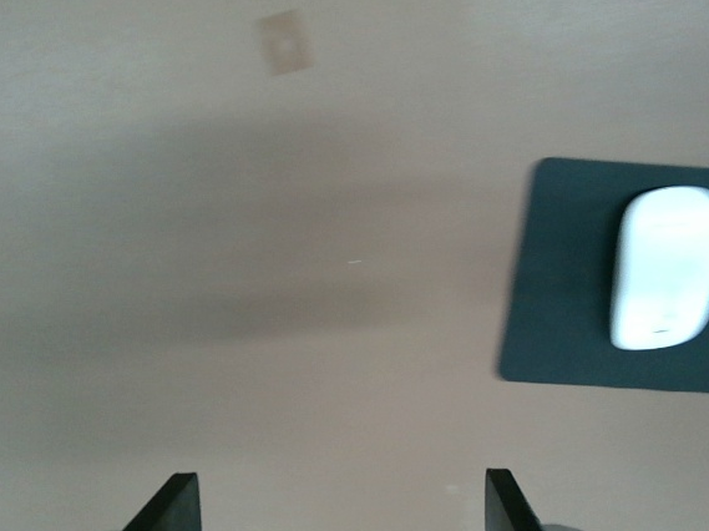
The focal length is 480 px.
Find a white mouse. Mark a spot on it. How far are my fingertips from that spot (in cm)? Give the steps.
Where the fingertips would meet: at (344, 479), depth ≈ 16.4 cm
White mouse: at (674, 228), depth ≈ 28.7 cm
Forward = object depth - fingertip depth = 28.7 - 16.4 = 12.3 cm
Right of the fingertips ≈ 19.0 cm
Down from the fingertips ≈ -10.3 cm
Distance = sqrt(forward^2 + right^2 + down^2) = sqrt(12.3^2 + 19.0^2 + (-10.3)^2) = 24.9 cm
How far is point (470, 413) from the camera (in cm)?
37.5
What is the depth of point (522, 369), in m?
0.357
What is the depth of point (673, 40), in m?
0.266
